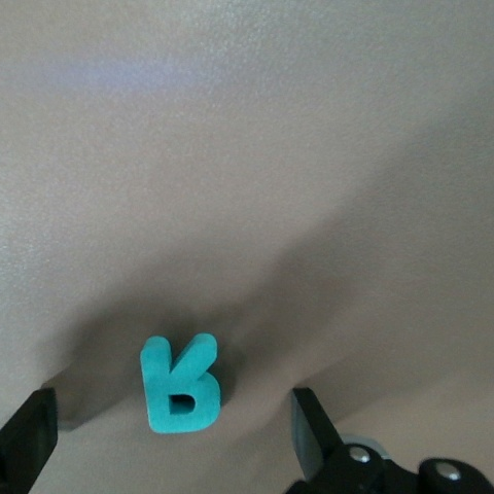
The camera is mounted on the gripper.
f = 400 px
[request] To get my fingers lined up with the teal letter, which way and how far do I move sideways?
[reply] Roughly 5mm right for the teal letter.
